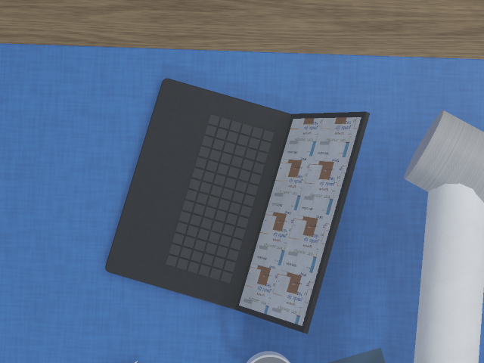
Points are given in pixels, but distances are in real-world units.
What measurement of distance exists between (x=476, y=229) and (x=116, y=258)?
2.036 ft

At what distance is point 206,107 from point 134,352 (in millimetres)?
426

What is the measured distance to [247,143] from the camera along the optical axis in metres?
1.61

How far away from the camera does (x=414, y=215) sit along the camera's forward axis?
161.1 cm

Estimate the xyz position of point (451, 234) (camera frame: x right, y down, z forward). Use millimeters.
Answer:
(274, 69, 1247)

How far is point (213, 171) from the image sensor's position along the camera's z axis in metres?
1.60

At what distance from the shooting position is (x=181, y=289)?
1584 millimetres

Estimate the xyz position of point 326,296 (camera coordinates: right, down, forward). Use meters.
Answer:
(0.141, 0.191, 1.595)

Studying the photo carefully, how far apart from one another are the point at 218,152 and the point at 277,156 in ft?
0.33

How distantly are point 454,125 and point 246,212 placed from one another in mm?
447

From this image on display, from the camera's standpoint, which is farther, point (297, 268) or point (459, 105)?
point (459, 105)

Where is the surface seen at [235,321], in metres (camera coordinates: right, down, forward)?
(-0.011, 0.232, 1.590)

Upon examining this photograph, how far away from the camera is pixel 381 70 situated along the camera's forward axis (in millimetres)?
1638

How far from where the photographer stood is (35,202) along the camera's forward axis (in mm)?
1611

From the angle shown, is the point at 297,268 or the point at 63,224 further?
the point at 63,224

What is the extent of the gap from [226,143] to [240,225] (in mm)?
141

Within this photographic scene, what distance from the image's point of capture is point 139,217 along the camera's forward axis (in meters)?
1.60

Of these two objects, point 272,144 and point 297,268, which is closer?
point 297,268

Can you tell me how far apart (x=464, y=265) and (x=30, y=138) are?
0.77 metres

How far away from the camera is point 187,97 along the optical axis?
161.9cm

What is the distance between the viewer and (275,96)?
163.3 centimetres
